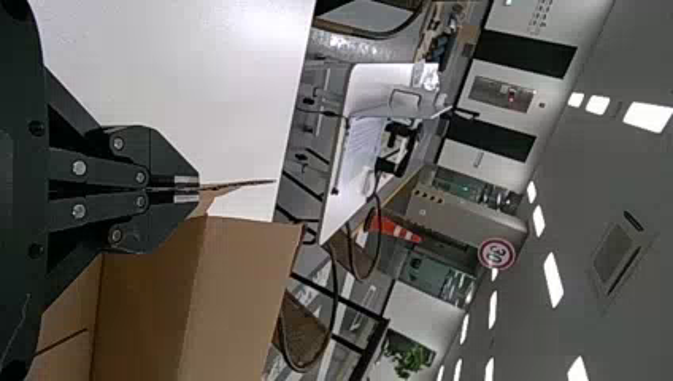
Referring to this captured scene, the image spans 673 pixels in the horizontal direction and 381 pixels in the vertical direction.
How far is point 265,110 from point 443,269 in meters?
10.741

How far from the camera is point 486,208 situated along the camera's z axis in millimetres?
8010

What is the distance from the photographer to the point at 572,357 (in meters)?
3.557

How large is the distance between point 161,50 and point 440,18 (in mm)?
4879

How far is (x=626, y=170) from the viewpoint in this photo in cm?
401.5

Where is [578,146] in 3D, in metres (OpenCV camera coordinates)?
(4.356, -0.766, 6.138)

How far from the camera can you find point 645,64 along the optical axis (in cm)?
473.9

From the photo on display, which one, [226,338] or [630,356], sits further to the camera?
[630,356]

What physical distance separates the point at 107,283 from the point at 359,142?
3.017 feet

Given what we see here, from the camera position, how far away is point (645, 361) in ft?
8.355

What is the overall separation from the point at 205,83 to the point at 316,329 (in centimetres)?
156.6

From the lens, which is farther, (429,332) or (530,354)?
(429,332)

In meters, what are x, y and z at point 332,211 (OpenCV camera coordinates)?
(-0.015, 0.076, 1.156)

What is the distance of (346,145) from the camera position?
1034mm

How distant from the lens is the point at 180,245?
0.788ft

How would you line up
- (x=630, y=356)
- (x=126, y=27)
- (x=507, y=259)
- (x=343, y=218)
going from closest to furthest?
(x=126, y=27)
(x=343, y=218)
(x=630, y=356)
(x=507, y=259)

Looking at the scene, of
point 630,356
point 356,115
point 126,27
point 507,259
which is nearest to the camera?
point 126,27

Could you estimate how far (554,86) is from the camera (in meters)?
8.310

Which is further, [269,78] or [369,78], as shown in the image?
[369,78]

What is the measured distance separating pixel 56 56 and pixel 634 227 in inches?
175.14

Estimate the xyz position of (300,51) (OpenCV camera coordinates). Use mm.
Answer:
(-48, -184, 457)

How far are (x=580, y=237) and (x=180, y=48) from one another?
5.511 m

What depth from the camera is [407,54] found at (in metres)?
4.104
